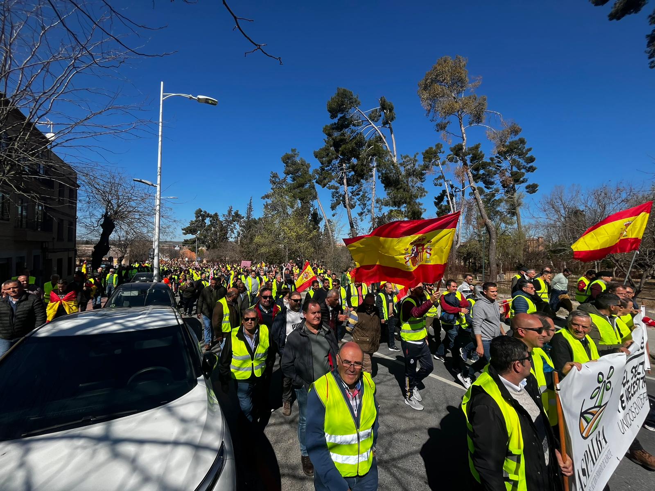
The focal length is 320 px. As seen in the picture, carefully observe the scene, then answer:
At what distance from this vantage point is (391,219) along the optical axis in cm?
2497

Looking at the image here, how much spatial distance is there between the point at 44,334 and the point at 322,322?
110 inches

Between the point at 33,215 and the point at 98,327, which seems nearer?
the point at 98,327

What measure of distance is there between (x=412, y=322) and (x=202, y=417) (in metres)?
3.50

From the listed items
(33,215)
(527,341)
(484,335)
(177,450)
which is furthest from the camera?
(33,215)

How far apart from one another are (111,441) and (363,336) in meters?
3.90

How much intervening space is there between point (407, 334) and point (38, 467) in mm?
4305

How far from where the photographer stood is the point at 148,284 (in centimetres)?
838

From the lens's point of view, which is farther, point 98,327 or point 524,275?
point 524,275

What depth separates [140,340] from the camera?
308 cm

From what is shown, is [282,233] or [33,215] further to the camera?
[282,233]

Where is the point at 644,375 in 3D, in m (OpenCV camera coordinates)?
(3.20, 1.31, 3.25)

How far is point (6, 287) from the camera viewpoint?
5.29 m

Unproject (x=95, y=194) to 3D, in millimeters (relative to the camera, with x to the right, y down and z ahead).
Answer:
(-5546, -1221, 7723)

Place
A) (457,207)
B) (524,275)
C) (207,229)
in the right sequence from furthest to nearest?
(207,229) > (457,207) > (524,275)

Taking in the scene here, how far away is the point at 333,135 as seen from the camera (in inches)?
1115

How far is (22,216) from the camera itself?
21.3m

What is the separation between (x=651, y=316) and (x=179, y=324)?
1635 cm

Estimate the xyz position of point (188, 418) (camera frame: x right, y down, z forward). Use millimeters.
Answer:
(-1008, 1262, 2346)

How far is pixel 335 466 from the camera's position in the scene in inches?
87.1

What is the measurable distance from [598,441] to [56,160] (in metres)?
8.11

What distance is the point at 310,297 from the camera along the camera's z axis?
759 cm

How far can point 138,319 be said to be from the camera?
3422mm
